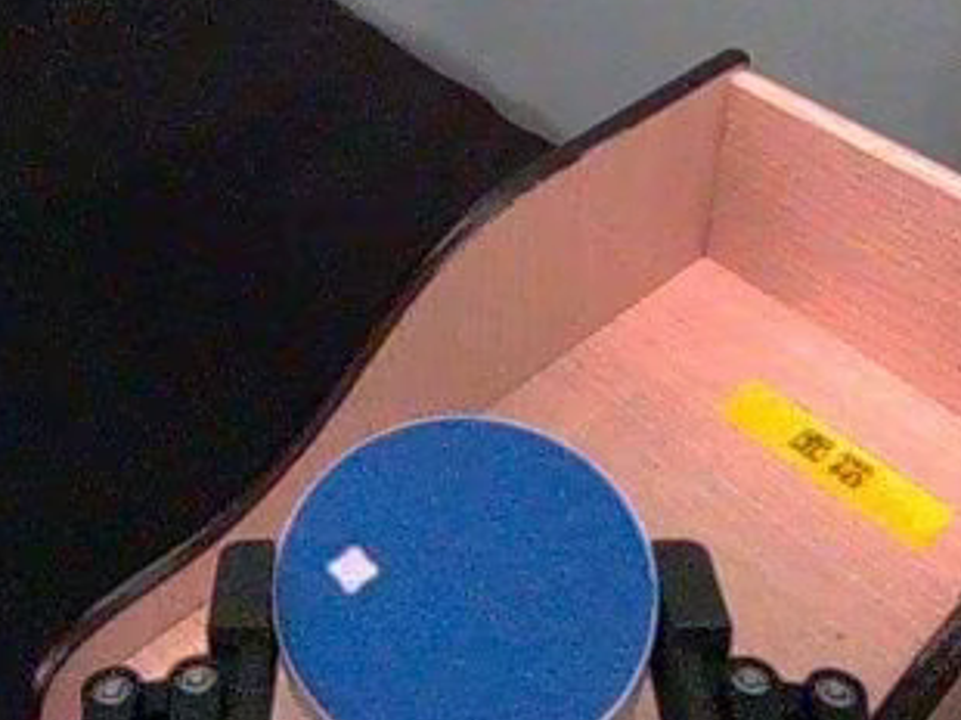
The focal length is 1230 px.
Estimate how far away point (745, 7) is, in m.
0.38
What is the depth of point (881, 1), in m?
0.33
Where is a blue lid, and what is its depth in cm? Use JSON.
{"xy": [466, 594], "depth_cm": 14.8}
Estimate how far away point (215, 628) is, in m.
0.14
